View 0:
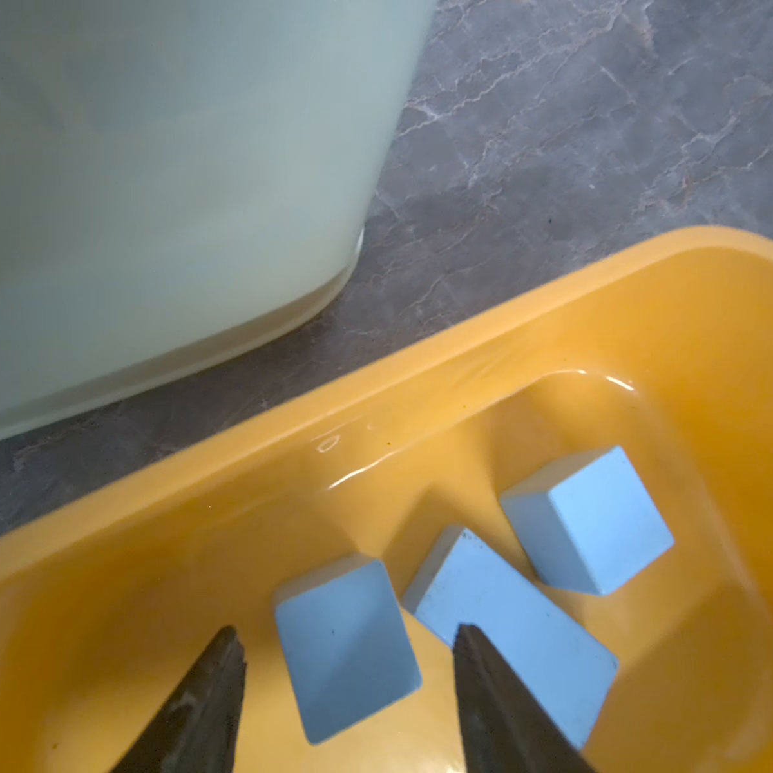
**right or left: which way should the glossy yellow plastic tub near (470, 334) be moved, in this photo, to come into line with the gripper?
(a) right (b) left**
(b)

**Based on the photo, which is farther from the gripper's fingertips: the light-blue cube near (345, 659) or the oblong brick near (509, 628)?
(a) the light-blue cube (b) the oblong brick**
(b)

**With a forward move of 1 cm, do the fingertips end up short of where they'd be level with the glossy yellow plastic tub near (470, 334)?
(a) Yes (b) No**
(a)

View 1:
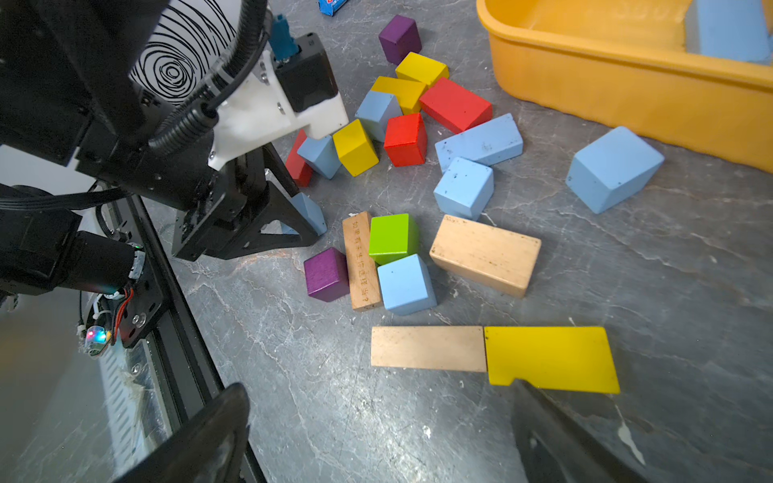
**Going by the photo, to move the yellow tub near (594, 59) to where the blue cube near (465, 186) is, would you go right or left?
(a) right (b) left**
(b)

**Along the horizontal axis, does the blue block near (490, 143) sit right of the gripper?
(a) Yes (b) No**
(a)

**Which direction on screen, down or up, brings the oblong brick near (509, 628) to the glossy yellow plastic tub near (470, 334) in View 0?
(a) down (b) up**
(b)

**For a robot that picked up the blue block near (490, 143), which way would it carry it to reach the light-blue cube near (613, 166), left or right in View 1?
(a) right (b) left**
(a)

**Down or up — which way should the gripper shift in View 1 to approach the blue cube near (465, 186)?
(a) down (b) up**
(b)

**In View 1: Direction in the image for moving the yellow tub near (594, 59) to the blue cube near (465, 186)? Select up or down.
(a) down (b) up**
(a)

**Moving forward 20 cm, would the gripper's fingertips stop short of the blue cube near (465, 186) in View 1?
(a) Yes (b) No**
(b)

